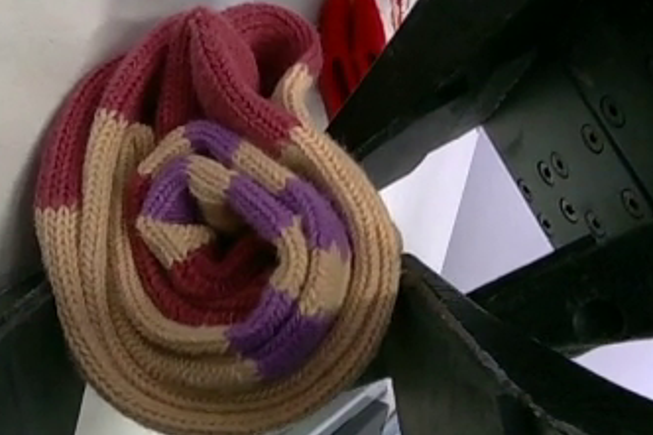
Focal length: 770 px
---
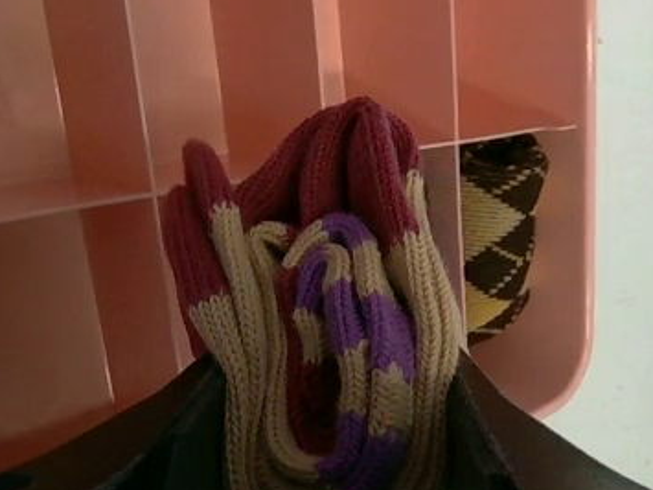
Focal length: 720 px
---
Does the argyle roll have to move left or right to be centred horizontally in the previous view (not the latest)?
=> right
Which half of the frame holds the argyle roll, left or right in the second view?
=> right
